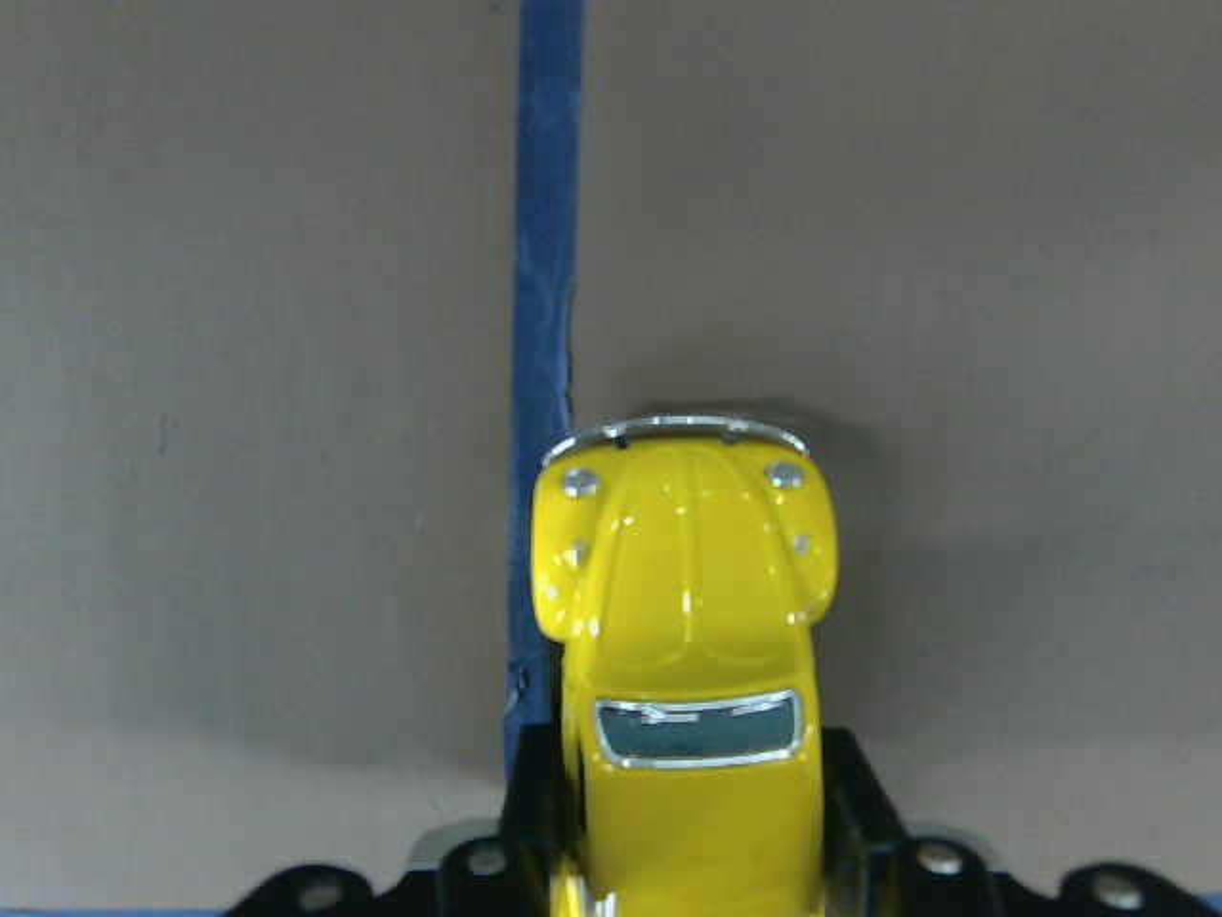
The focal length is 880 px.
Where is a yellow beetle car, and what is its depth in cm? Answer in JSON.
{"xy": [684, 533], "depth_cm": 13.1}
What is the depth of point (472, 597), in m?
0.156
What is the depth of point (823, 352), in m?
0.152
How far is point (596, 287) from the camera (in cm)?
14.7
